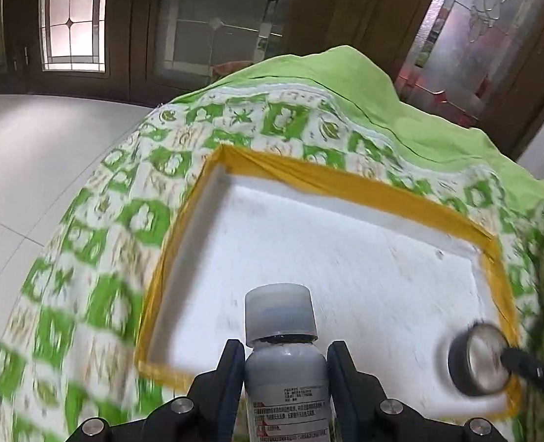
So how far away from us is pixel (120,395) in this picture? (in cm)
13.8 centimeters.
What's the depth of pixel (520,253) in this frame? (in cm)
26.9 centimeters.
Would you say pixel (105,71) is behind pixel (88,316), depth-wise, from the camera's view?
Yes.
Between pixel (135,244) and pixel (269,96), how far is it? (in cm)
19.8 centimeters.
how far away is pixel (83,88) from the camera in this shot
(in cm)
121.4 centimeters.
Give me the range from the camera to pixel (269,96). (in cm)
30.0 centimeters.
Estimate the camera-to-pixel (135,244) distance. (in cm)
20.9 centimeters.
